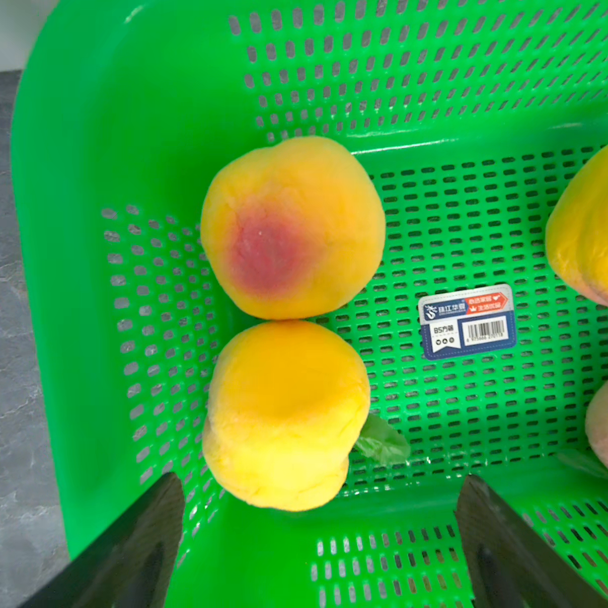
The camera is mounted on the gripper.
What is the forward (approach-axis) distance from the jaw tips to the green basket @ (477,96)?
Projected onto the approach axis, the distance from the fingertips to the green basket @ (477,96) comes to 12.9 centimetres.
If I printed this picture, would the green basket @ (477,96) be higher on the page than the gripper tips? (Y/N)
Y.
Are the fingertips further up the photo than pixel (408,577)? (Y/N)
Y.
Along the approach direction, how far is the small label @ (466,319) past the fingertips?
Along where the gripper points, the separation between its tips and the small label @ (466,319) is 10.8 centimetres.
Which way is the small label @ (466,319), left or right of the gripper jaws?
Aligning the TCP with the small label @ (466,319) requires a shift to the right.
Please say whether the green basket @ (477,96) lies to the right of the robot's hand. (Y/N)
Y
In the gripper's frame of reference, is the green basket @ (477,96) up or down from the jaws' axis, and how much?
The TCP, moving up or down in gripper coordinates to center on the green basket @ (477,96), needs to go 9.7 centimetres up.
